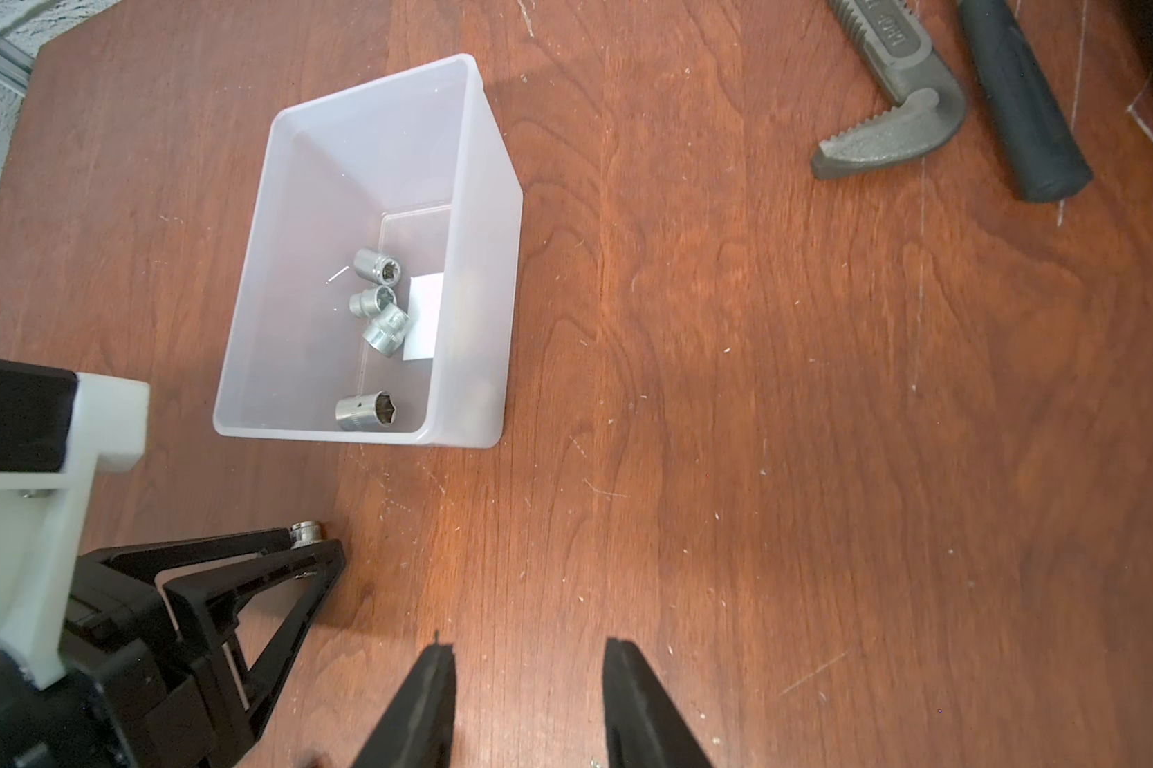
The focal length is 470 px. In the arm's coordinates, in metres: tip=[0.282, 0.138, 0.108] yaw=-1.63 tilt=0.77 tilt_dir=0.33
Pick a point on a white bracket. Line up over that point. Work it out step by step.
White bracket: pixel (28, 516)
Where the gripper would land: (623, 602)
Offset right in the image ≈ -0.152 m
Offset up in the image ≈ 0.028 m
Image right, in the arm's axes = (cos(yaw), sin(yaw)) = (cos(-1.63), sin(-1.63)) = (-0.059, -0.998)
Image up, in the arm's axes = (-sin(yaw), cos(yaw)) = (0.998, -0.059)
Move = offset right × image right + offset up × image up = -0.152 × (-0.059, -0.998) + 0.028 × (0.998, -0.059) = (0.037, 0.150) m
Goal = tip + move = (0.282, 0.138) + (0.037, 0.150) = (0.319, 0.288) m
Length of the move = √(0.037² + 0.150²) = 0.154 m
Lined up before the move (within 0.02 m)? 0.154 ≥ 0.02, so no
